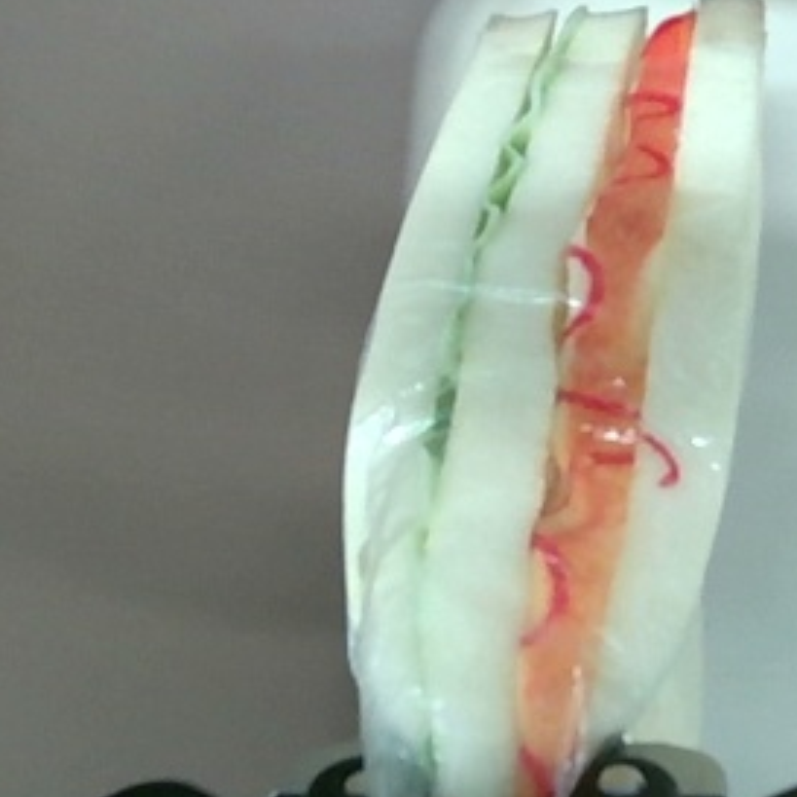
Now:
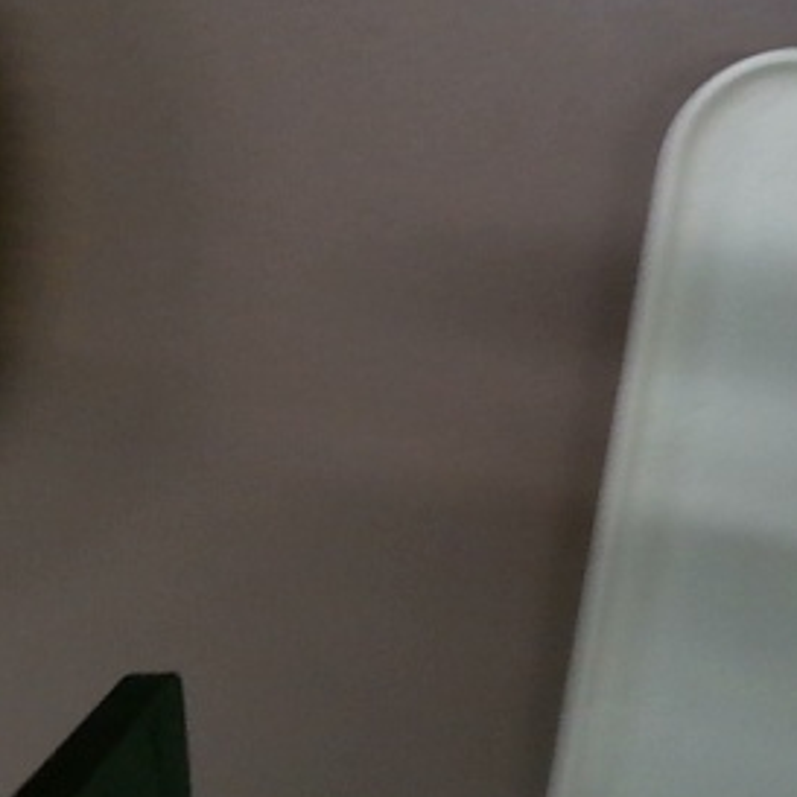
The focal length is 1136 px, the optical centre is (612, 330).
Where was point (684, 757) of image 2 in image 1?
hidden
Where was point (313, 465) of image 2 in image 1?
[69, 450]
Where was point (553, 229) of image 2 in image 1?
[317, 166]
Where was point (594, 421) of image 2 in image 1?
hidden
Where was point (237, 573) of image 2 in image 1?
out of view
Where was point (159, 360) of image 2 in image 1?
out of view
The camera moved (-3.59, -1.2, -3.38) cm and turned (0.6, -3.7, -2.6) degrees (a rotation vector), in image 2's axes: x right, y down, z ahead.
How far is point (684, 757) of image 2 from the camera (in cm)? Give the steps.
Same point in image 1: hidden, so can't triangulate
Depth ≈ 34.5 cm
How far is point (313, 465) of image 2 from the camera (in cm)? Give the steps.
Same point in image 1: (69, 450)
Lens distortion: small
Corrected for the turn = (69, 450) rotated by (-0.6, 3.7, 2.6) degrees = (151, 436)
Shift in x = 151 - 313 = -162 px
Pixels from centre = 151 - 612 = -461 px
Depth = (focal length * move right - pixels from centre * move ahead) / shift = (1136 * (-3.59) - (-461) * (-3.38)) / (-162) = (-4078.24 - 1558.18) / (-162) = -5636.42 / (-162) = 34.8 cm
